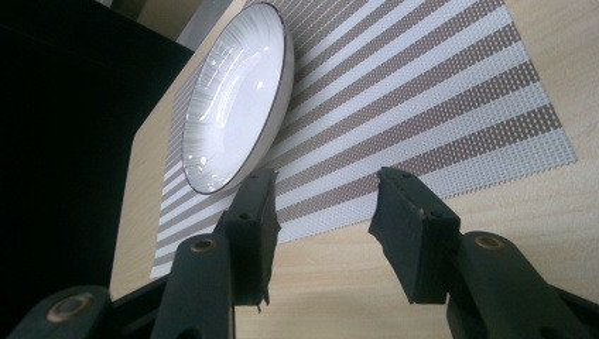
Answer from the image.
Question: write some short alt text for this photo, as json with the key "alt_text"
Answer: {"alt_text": "black gripper over a wooden table with a white dish on a striped placemat"}

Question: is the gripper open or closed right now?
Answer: it's open.

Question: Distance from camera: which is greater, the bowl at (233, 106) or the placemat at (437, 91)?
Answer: The bowl, I'd say.

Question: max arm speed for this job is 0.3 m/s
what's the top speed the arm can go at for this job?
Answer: 0.3 m/s

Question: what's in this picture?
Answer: a white dish with a dark rim sits on a striped placemat on a light wooden table, with a black gripper in the foreground.

